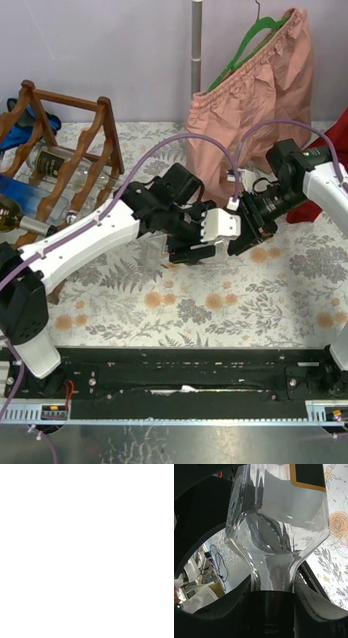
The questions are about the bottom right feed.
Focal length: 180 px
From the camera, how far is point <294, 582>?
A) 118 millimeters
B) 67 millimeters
A)
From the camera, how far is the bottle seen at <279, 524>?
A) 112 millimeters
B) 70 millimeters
A)
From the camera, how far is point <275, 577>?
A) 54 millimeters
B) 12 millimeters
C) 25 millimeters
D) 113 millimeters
D)
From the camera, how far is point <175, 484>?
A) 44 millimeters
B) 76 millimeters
B)
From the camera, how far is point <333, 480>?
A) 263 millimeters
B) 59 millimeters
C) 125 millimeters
A)
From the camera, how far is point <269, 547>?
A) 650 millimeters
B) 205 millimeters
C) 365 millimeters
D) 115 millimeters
D)
